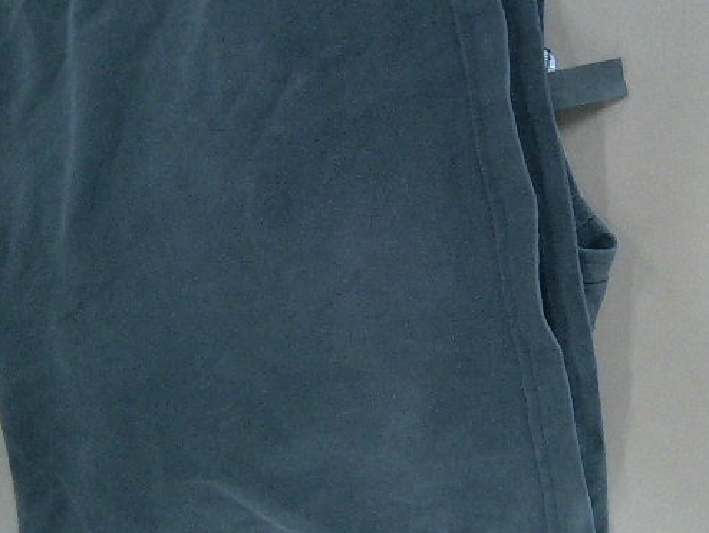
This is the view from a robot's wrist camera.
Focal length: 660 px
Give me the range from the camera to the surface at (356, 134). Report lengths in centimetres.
32
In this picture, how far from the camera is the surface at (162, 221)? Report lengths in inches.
14
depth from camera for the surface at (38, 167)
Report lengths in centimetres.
38
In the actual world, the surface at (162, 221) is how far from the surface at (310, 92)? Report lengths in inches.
4
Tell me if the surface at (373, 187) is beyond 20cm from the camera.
yes
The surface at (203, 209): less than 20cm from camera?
no
